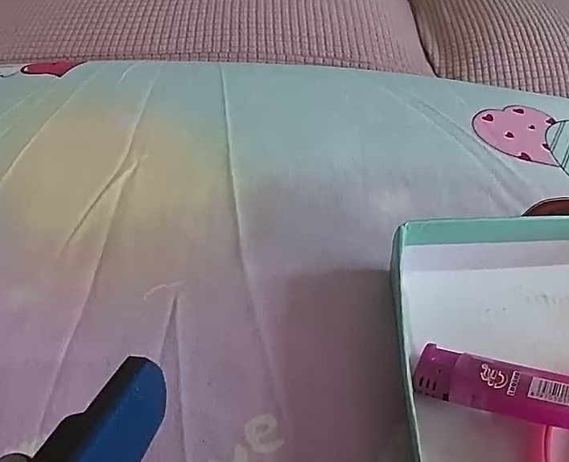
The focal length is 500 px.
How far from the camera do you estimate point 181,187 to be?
0.243m

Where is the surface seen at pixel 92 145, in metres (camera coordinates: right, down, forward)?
(-0.110, -0.047, 0.263)

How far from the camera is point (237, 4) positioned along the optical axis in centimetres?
40.8

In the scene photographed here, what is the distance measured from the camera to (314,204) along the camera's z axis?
23.5cm

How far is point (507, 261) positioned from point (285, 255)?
9.8 centimetres

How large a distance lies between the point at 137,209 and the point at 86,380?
88mm

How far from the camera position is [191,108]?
0.287 m

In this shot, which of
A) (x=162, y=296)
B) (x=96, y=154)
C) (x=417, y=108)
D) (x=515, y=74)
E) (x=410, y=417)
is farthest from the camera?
(x=515, y=74)

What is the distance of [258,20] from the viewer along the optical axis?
0.394 metres

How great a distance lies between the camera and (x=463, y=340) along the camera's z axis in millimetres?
182

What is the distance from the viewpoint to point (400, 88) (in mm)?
306

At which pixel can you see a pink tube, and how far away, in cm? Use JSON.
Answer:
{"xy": [502, 381], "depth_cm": 14.9}

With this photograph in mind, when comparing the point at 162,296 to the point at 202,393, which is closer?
the point at 202,393

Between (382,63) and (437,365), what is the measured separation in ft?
0.943

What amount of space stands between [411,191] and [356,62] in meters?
0.180

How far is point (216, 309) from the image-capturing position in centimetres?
19.8

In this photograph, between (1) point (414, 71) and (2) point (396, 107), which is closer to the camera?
(2) point (396, 107)

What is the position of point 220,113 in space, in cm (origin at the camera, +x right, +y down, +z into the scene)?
(-3.9, -6.8, 28.4)
